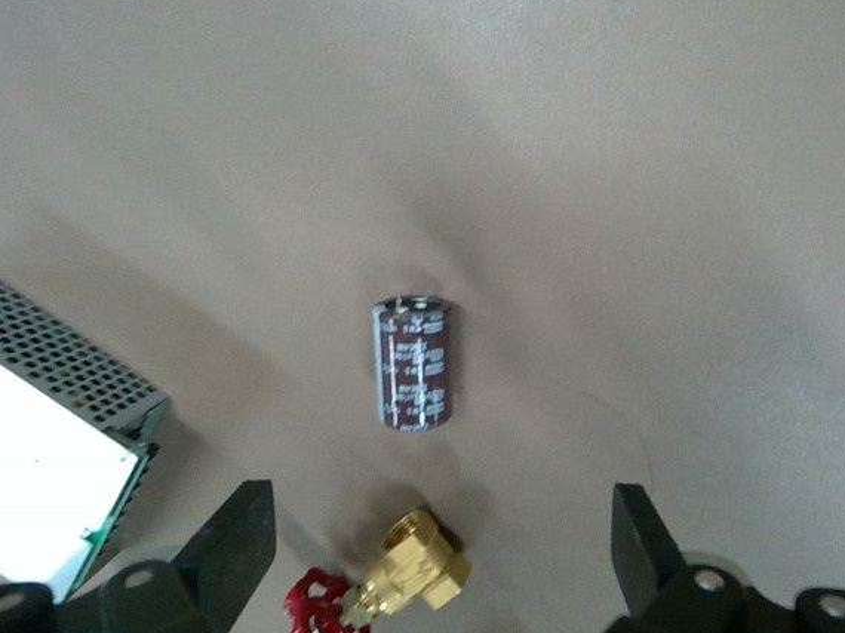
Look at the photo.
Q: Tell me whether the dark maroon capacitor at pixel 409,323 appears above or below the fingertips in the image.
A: In the image, the dark maroon capacitor at pixel 409,323 is above the fingertips.
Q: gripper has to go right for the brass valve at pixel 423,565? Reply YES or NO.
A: NO.
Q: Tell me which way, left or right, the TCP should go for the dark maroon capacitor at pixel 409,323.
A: Pretty sure it's left.
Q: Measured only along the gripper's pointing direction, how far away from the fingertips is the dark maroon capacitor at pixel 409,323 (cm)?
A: 4.8 cm from the fingertips.
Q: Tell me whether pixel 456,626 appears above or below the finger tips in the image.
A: Pixel 456,626 appears below the finger tips in the image.
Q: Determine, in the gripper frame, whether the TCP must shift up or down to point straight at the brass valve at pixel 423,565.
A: It's down in the gripper's frame.
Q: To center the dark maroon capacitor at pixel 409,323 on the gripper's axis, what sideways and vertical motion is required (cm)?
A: You'd move 1.5 cm left and 4.8 cm up.
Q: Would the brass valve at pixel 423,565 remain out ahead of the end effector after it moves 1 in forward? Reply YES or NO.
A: YES.
